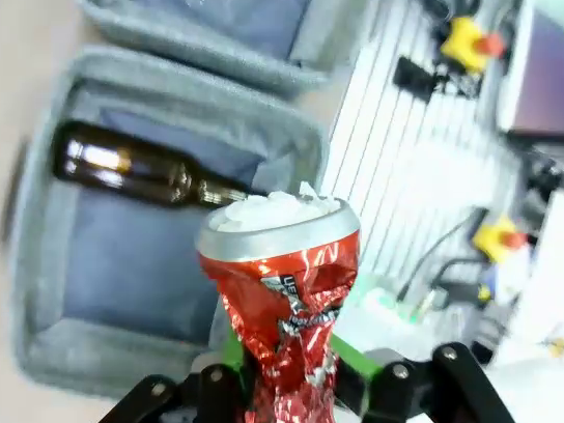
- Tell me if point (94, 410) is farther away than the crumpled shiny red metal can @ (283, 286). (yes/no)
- yes
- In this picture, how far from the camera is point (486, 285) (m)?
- Close to 0.683 m.
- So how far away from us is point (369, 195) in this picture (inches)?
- That's 22.4 in.
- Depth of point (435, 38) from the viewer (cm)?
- It's 56.8 cm away.
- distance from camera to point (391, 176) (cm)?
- Estimated at 57.9 cm.
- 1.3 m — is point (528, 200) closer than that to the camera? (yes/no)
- yes
